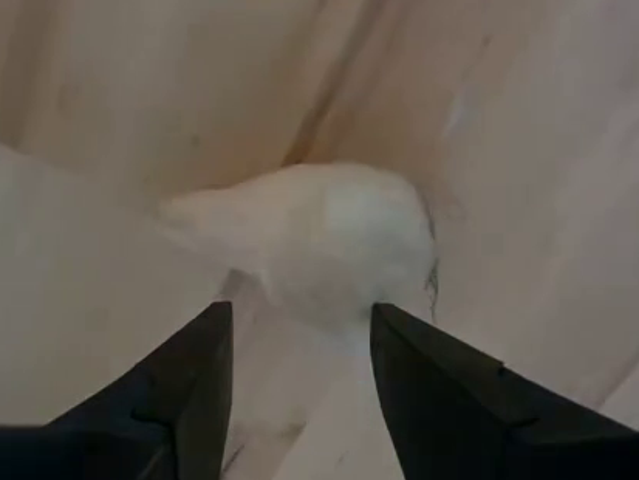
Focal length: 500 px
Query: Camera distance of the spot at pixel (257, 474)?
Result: It's 17.4 cm away.
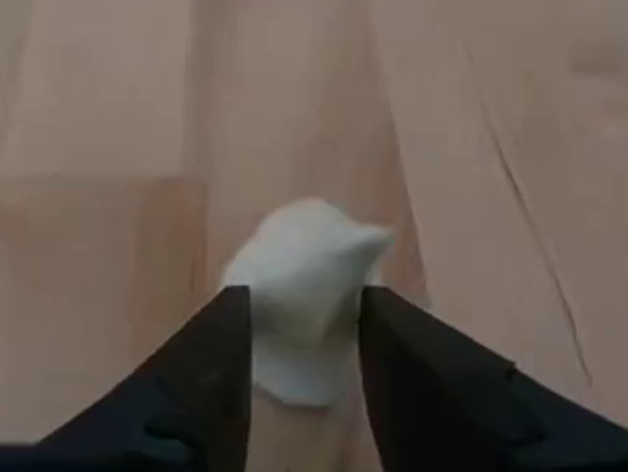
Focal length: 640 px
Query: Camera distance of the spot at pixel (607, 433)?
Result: It's 6.5 cm away.
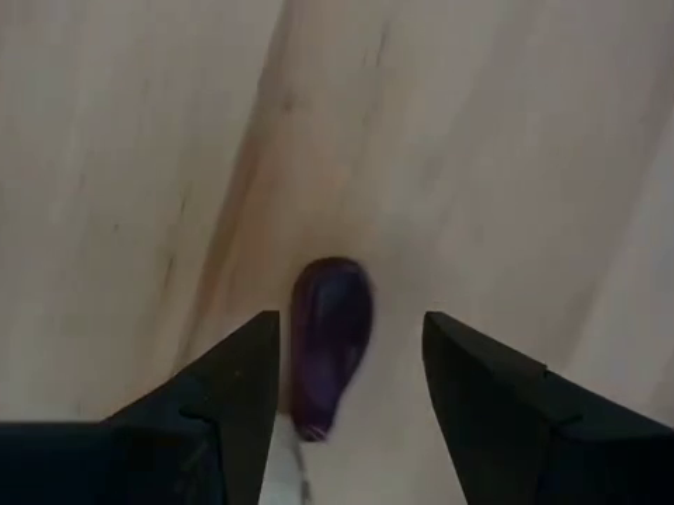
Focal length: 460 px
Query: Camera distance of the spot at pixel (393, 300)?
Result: It's 15.2 cm away.
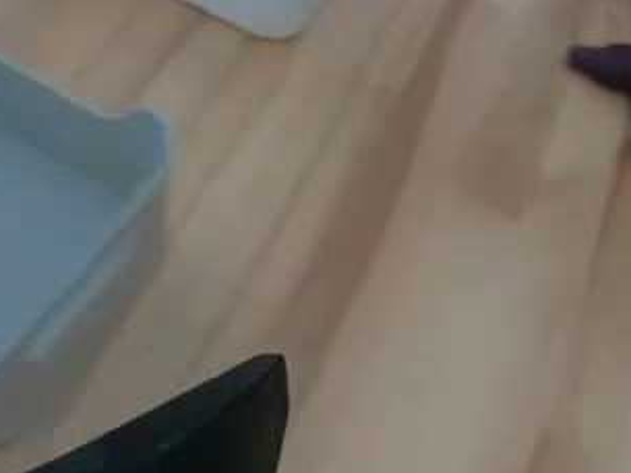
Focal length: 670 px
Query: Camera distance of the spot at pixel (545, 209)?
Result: It's 36.7 cm away.
